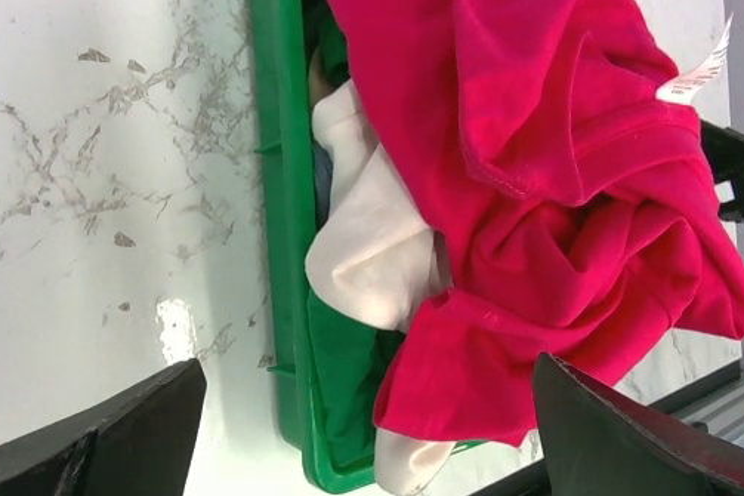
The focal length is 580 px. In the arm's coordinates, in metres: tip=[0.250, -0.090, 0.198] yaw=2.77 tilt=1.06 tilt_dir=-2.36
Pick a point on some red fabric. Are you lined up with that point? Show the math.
Red fabric: at (508, 68)
Where the gripper would land if it went straight down: (157, 345)
Error right in the image ≈ 0.081 m
Error up in the image ≈ 0.107 m
Image right, in the arm's axes = (cos(yaw), sin(yaw)) = (cos(2.77), sin(2.77)) = (-0.932, 0.363)
Image up, in the arm's axes = (-sin(yaw), cos(yaw)) = (-0.363, -0.932)
Move = error right · image right + error up · image up = 0.081 · (-0.932, 0.363) + 0.107 · (-0.363, -0.932) = (-0.114, -0.070) m
Goal = tip + move = (0.250, -0.090) + (-0.114, -0.070) = (0.136, -0.160) m
Distance to move = √((-0.114)² + (-0.070)²) = 0.134 m
Lined up (within 0.02 m)? 0.134 ≥ 0.02, so no
